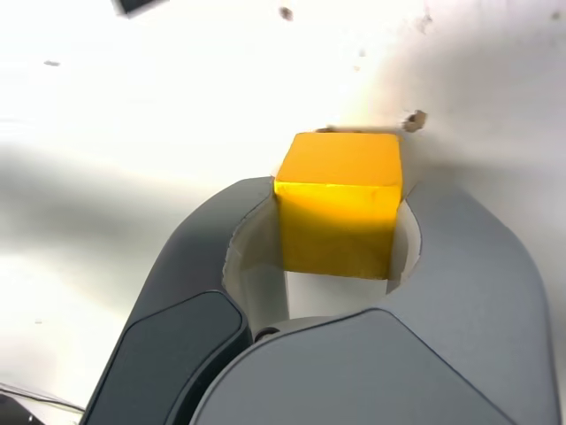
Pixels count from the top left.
What's the distance from my viewpoint to the yellow cube @ (x=339, y=201)? Tell me briefly.
=> Around 4.1 inches.
Report the depth value at the point at (x=459, y=212). Tell me briefly.
=> Close to 3.4 inches.
The white tabletop @ (x=178, y=89) — depth? Tell me briefly.
=> Somewhere near 6.6 inches.
Find out if the point at (x=523, y=183) is farther than 5 inches from the camera
(yes/no)
=> Yes
